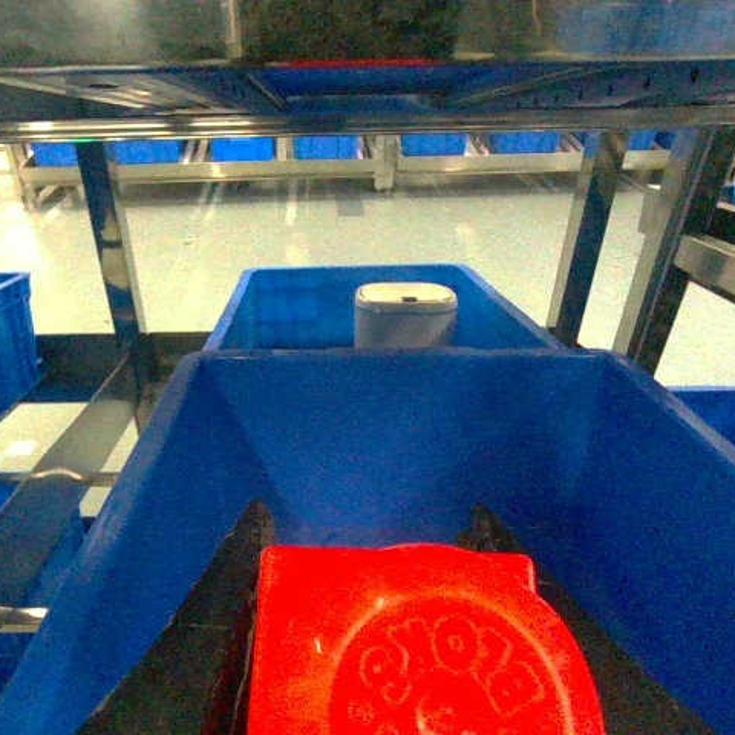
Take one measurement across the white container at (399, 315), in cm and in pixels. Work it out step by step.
True span ≈ 13.3 cm
Edges: (354, 315), (457, 315)
Apparent span = 457 − 354 = 103 px
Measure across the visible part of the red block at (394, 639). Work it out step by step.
True span ≈ 3.3 cm
Edges: (253, 639), (574, 639)
Apparent span = 574 − 253 = 321 px
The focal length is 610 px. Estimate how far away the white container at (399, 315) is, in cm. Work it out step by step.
Depth = focal length × true span / apparent span = 610 × 13.3 / 103 = 78.8 cm
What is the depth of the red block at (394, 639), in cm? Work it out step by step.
Depth = focal length × true span / apparent span = 610 × 3.3 / 321 = 6.3 cm
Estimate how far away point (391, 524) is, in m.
0.55
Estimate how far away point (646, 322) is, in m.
0.84
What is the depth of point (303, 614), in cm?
6.5
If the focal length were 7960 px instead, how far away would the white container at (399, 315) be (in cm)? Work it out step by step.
Depth = focal length × true span / apparent span = 7960 × 13.3 / 103 = 1027.8 cm
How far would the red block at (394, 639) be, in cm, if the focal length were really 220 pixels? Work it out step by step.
Depth = focal length × true span / apparent span = 220 × 3.3 / 321 = 2.3 cm
